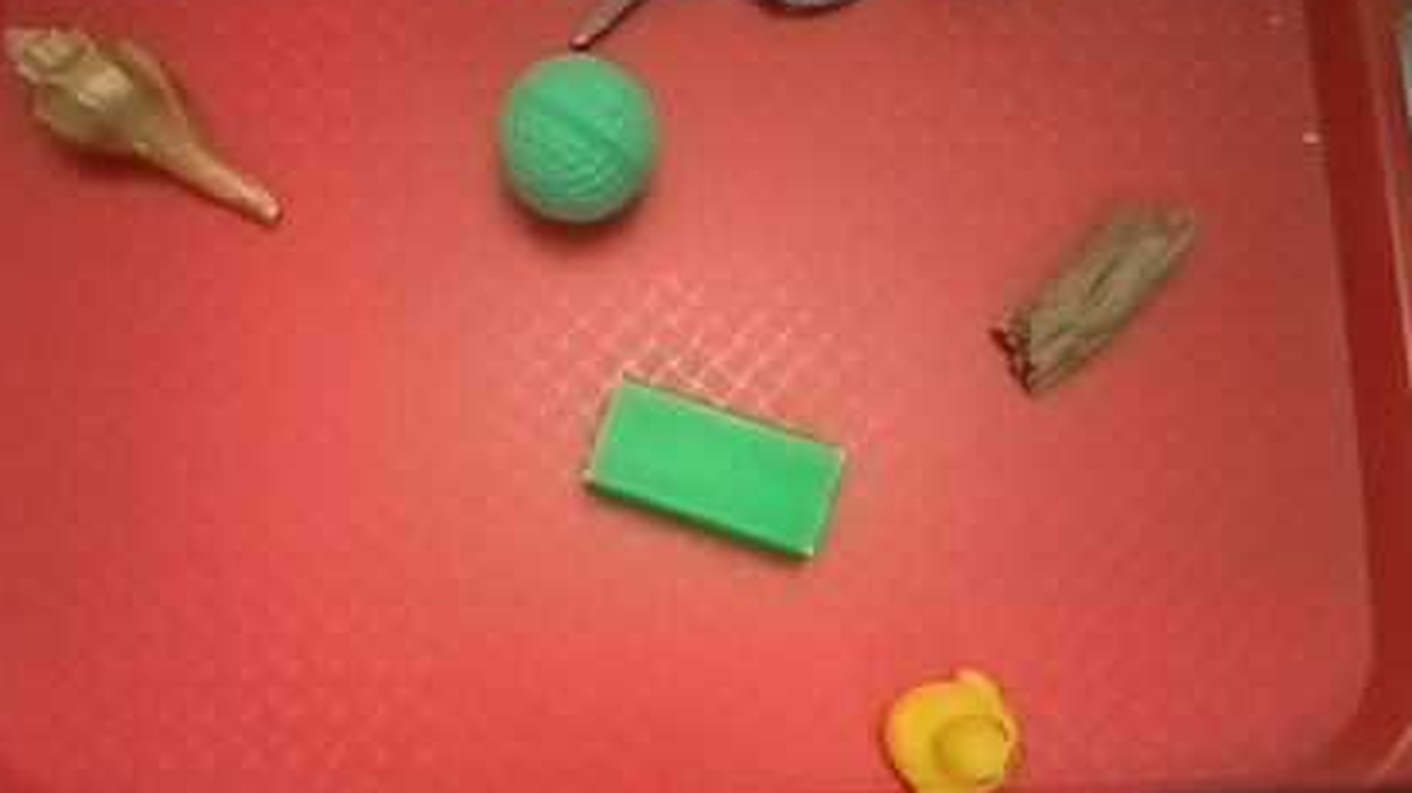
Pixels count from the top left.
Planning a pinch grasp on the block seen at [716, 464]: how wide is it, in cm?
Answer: 3.0cm
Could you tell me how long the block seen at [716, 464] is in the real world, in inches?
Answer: 2.4in
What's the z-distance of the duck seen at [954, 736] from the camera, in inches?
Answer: 10.8in
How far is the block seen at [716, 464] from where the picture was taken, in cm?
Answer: 28.0cm
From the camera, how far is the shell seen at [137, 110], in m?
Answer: 0.279m
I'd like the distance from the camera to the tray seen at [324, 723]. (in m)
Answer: 0.287m
